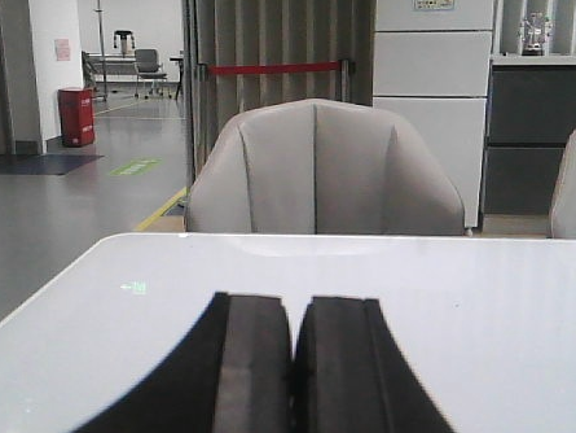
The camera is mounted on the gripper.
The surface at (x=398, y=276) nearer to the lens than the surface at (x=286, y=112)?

Yes.

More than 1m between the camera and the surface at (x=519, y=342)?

No.

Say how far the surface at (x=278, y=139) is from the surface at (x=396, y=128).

About 0.223m.

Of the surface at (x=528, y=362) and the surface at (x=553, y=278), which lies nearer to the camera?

The surface at (x=528, y=362).

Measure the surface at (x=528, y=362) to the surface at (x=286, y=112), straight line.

About 0.761m.

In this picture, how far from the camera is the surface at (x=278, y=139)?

About 1.195m.

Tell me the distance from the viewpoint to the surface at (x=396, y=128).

About 1.188m.

